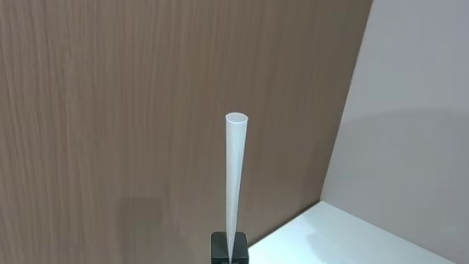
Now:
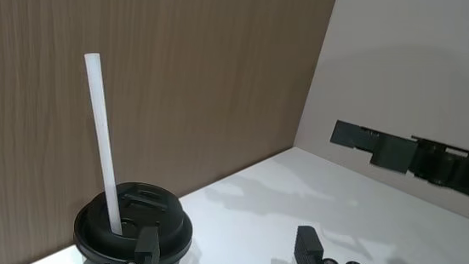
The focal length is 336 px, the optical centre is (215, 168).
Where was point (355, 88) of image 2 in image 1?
[382, 146]
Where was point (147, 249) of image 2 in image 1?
on the gripper
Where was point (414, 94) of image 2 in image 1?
[444, 156]
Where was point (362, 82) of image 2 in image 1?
[388, 140]
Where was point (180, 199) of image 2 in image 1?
out of view
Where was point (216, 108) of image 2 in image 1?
hidden
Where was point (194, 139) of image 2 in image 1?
[215, 223]
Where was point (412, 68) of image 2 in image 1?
[440, 130]
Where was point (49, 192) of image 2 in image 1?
out of view
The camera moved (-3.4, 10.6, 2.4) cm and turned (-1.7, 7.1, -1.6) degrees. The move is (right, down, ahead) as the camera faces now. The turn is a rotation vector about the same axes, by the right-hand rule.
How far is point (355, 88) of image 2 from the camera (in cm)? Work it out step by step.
In image 1: (382, 146)
Lens distortion: small
Without the rotation = (382, 146) rotated by (1.7, -7.1, 1.6) degrees = (334, 141)
Shift in y = 141 - 88 = 53 px
Pixels from centre = 141 - 168 = -27 px
Depth = (focal length * move down - pixels from centre * move ahead) / shift = (336 * 10.6 - (-27) * 2.4) / 53 = (3561.6 - (-64.8)) / 53 = 3626.4 / 53 = 68.4 cm
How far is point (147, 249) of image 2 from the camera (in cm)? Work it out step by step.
In image 1: it moves with the camera, so can't triangulate
Estimated depth ≈ 16.3 cm
